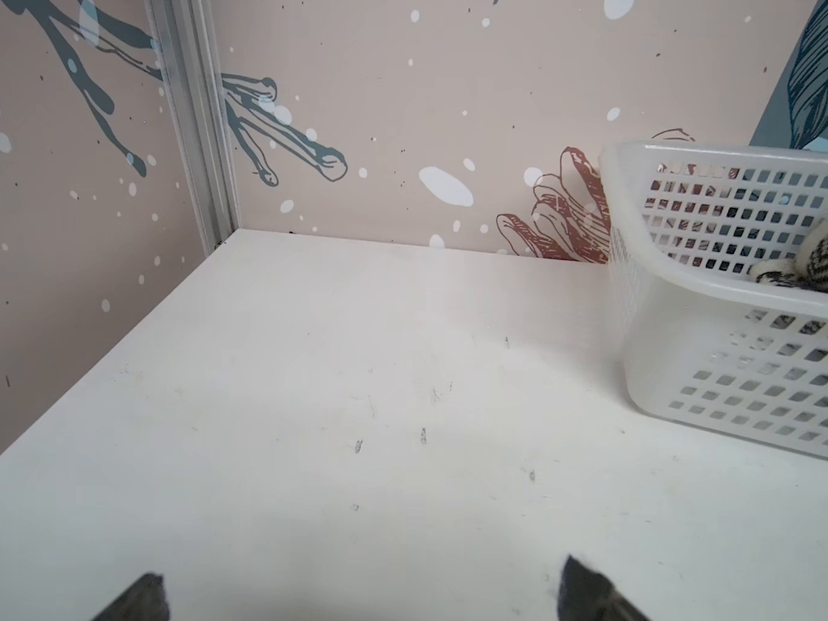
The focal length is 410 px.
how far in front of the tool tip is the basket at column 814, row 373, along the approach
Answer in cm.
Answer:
11.1 cm.
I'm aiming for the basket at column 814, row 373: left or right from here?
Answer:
Right.
